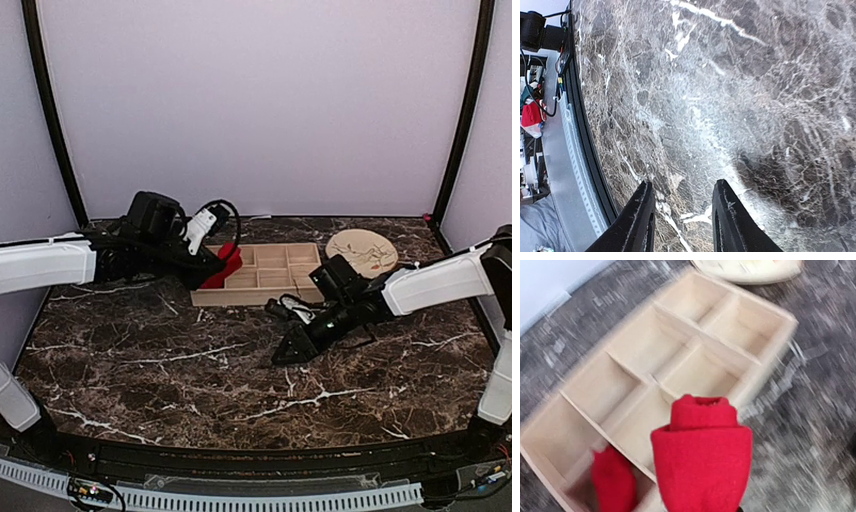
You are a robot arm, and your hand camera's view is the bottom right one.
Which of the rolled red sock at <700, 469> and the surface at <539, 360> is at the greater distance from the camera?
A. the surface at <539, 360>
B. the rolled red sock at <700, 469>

A. the surface at <539, 360>

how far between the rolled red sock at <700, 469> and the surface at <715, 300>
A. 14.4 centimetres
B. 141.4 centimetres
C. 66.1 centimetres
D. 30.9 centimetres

D. 30.9 centimetres

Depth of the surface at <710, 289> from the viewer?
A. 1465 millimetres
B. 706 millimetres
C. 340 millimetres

C. 340 millimetres

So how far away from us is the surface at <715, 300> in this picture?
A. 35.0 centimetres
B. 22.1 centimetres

A. 35.0 centimetres

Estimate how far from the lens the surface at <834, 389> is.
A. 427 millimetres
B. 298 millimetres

B. 298 millimetres

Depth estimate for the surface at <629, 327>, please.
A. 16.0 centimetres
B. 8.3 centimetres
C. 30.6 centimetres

C. 30.6 centimetres

